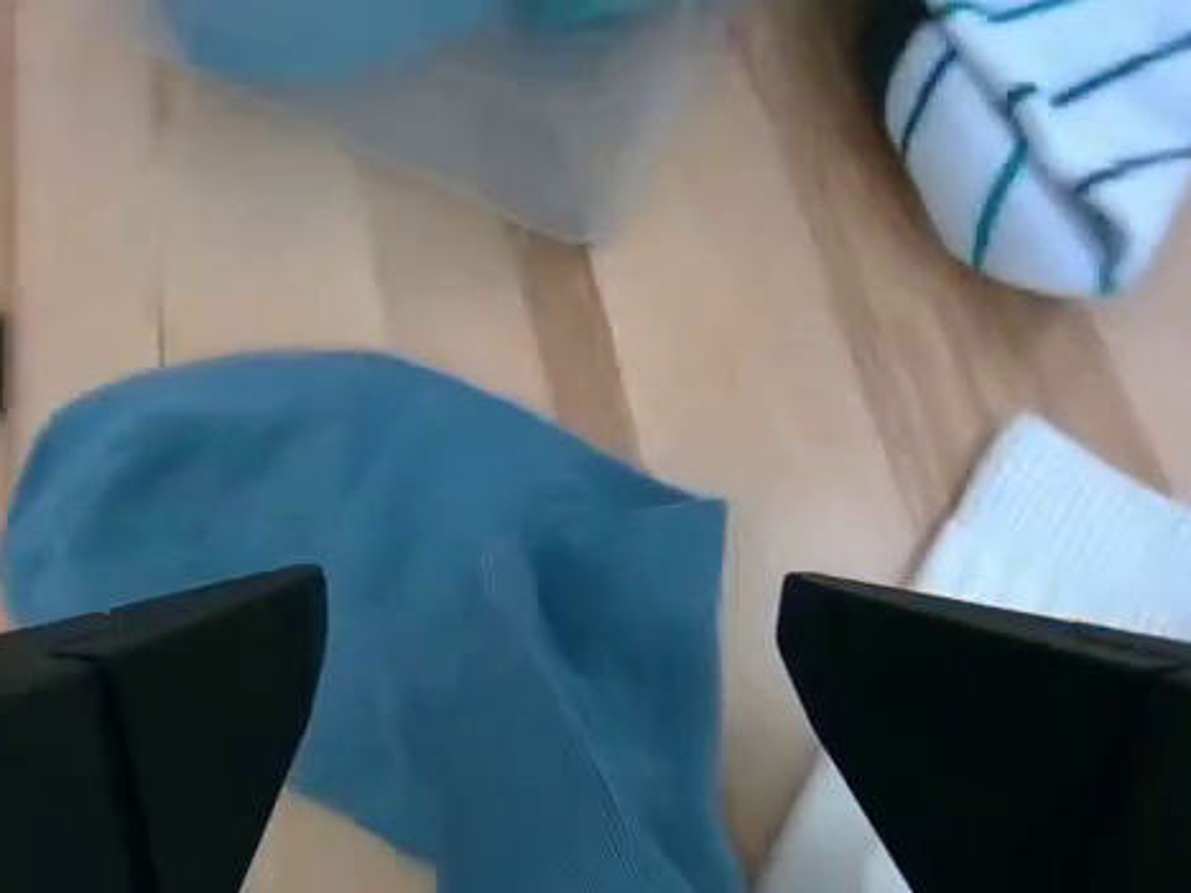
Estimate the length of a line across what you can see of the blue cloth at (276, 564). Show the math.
True size ≈ 13.8 cm
Opposite edges: (34, 448), (717, 775)
Size in the image = √((717 − 34)² + (775 − 448)²) = 757 px
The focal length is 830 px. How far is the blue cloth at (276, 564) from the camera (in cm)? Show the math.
Depth = focal length × true size / size in the image = 830 × 13.8 / 757 = 15.1 cm
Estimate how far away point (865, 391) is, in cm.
15.4
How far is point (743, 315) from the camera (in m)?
0.16
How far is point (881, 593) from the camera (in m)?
0.09
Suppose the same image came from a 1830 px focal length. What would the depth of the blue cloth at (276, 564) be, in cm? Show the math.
Depth = focal length × true size / size in the image = 1830 × 13.8 / 757 = 33.4 cm
